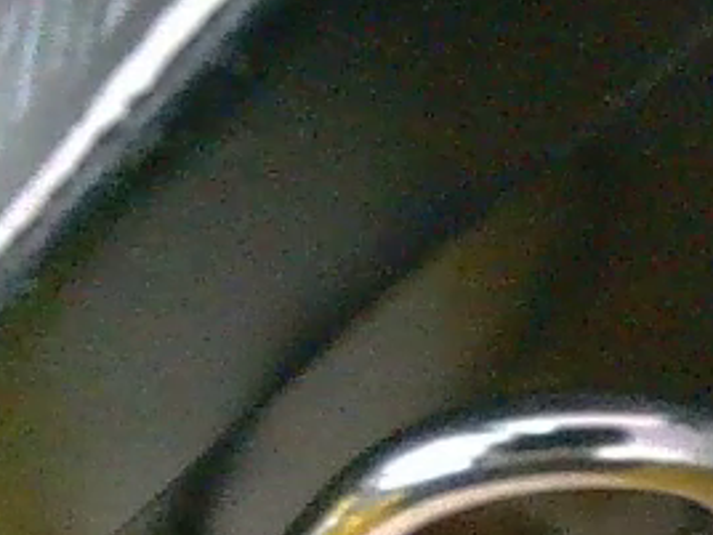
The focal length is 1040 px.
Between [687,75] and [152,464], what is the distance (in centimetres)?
3.9

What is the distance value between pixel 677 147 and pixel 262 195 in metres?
0.021

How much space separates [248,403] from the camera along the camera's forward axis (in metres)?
0.062

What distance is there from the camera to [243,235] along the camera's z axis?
0.052 metres

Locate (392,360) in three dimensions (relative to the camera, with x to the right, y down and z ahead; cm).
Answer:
(0.2, 0.6, 6.2)

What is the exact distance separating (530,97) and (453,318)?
1.6 centimetres

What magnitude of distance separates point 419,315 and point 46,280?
2.0 cm

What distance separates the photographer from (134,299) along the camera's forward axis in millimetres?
54

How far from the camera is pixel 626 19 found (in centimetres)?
4.5

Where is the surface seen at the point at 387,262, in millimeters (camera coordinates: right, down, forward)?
(2, 0, 55)

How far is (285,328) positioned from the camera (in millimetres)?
58

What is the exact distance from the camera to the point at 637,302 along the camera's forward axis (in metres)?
0.062

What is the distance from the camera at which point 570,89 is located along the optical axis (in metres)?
0.048

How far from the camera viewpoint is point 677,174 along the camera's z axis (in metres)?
0.053

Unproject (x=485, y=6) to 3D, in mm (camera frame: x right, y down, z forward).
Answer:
(5, -11, 44)

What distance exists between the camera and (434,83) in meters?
0.047

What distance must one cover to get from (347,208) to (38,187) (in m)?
0.015
